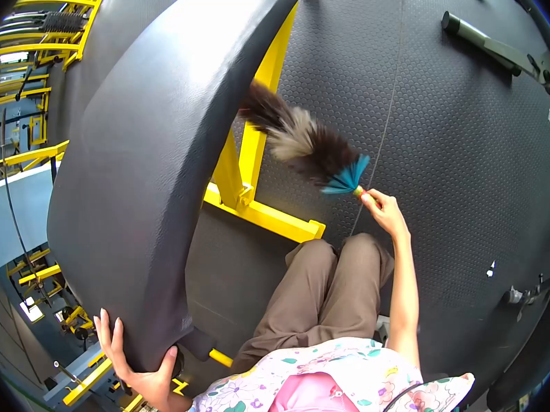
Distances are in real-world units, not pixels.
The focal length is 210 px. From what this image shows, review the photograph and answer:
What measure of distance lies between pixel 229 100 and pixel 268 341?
496 millimetres

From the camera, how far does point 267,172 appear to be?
805 mm

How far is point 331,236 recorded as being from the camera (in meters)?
0.791

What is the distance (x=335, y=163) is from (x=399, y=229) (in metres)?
0.183

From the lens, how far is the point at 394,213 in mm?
371

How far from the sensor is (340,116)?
25.39 inches

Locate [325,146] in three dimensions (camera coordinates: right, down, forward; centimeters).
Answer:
(9.2, -10.9, 37.2)

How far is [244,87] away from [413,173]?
64.4 cm

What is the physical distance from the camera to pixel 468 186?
546 mm

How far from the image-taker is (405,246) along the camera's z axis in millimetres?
356

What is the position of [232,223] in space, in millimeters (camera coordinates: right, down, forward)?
(-167, 68, 823)

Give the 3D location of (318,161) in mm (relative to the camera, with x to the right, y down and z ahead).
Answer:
(81, -82, 382)

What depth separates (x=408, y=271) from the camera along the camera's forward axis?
34.1cm

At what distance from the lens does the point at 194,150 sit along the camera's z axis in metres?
0.183

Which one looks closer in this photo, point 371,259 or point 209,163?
point 209,163

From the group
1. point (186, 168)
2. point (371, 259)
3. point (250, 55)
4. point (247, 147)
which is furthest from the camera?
point (247, 147)

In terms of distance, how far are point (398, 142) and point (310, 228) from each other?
1.437 feet

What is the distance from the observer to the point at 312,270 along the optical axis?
18.35 inches

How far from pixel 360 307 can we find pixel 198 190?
1.237 ft

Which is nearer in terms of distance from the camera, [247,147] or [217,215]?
[247,147]

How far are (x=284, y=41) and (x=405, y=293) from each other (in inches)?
28.62

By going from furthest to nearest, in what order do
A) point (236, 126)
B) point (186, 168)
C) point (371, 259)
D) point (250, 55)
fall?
point (236, 126), point (371, 259), point (250, 55), point (186, 168)

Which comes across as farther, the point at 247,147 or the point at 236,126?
the point at 236,126
